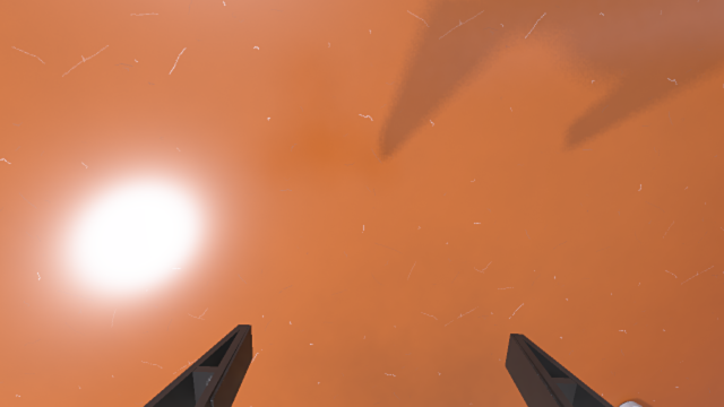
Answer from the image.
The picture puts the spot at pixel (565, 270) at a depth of 261 mm.
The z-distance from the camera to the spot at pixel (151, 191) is 202 mm.
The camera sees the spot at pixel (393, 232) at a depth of 232 mm.
